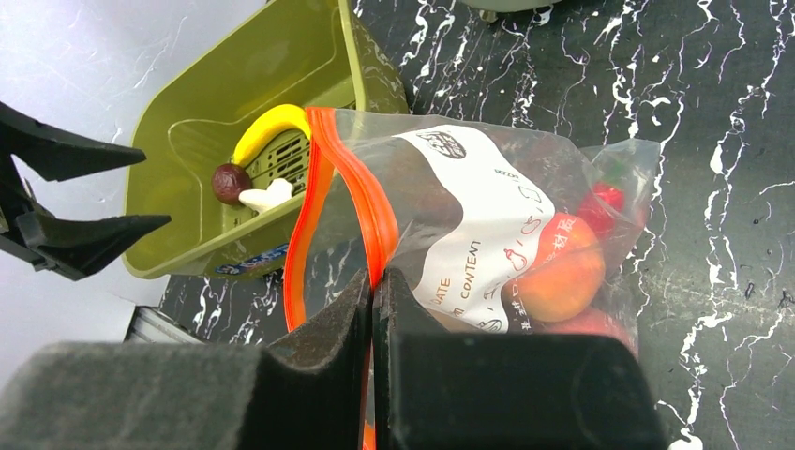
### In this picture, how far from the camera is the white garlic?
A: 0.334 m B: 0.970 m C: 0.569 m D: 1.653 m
C

